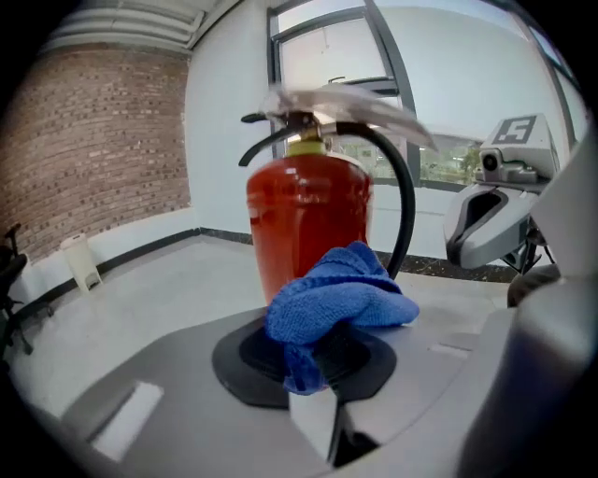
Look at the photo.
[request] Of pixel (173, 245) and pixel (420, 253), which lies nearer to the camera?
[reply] pixel (420, 253)
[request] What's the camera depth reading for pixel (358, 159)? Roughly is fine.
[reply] 0.83 meters
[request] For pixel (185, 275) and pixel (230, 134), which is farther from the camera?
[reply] pixel (230, 134)
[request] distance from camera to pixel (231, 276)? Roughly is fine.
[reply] 0.67 meters
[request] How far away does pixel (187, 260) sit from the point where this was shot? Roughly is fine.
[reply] 0.88 meters
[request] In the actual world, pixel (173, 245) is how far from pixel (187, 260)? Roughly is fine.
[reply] 0.63 meters
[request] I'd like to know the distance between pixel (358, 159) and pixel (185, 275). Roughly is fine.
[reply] 1.30 meters
